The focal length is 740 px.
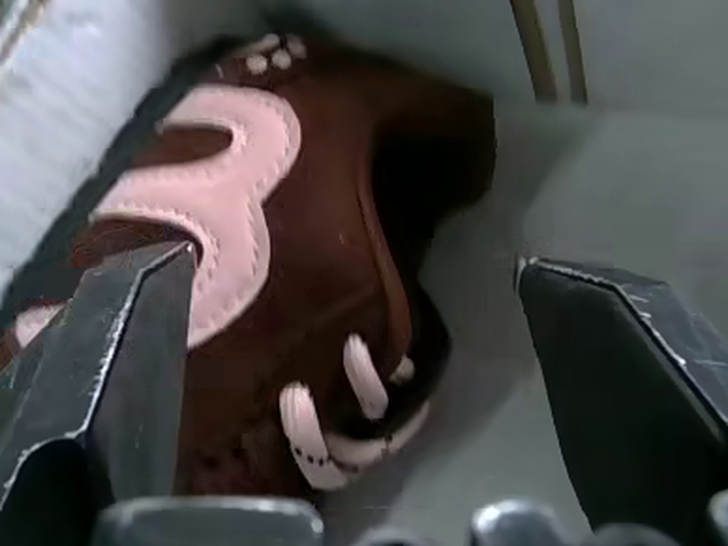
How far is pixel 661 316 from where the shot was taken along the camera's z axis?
0.258ft

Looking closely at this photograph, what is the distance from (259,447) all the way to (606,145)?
0.113m

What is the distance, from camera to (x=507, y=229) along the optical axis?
0.187 m

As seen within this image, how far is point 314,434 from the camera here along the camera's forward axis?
5.46 inches

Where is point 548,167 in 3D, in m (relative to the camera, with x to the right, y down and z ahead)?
(0.046, -0.027, 0.190)

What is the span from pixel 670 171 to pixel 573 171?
2.2cm

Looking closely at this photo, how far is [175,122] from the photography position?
170 mm

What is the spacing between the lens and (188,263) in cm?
9.7

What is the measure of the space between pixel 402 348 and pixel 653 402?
7.3 centimetres

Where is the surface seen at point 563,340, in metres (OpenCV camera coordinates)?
(0.025, 0.008, 0.095)

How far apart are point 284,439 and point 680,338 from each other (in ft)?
0.281

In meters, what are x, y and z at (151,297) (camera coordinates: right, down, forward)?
(-0.023, 0.003, 0.080)

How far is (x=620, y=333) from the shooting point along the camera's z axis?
3.16 inches

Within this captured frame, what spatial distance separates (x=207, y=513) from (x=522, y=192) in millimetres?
147

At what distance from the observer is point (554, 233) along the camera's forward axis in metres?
0.183

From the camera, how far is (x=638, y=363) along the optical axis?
0.251ft

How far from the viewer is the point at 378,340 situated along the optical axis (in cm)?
14.4
